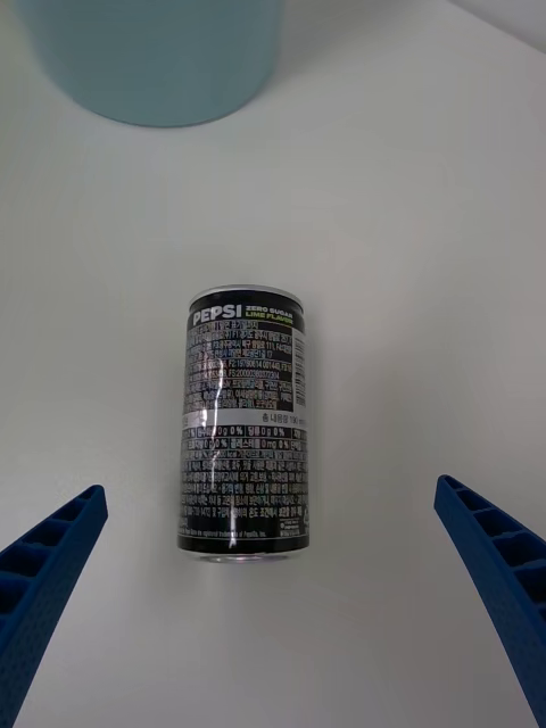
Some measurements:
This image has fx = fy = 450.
The blue bin @ (x=159, y=57) from the can @ (x=243, y=421), distance?
A: 18.5 centimeters
B: 4.9 centimeters
C: 9.5 centimeters
A

Check if the blue bin @ (x=159, y=57) is closer to camera than the can @ (x=243, y=421).
A: No
B: Yes
A

Could you estimate how far point (x=182, y=382) is from the camera?
A: 10.7 centimeters
B: 21.9 centimeters
C: 5.3 centimeters
B

Range to point (x=396, y=398)?
A: 42.1 centimeters
B: 6.7 centimeters
C: 12.3 centimeters
D: 22.8 centimeters
D

Tell me the distance from the viewpoint to point (x=57, y=367).
A: 77.2 centimeters
B: 21.5 centimeters
C: 40.7 centimeters
D: 11.3 centimeters
B

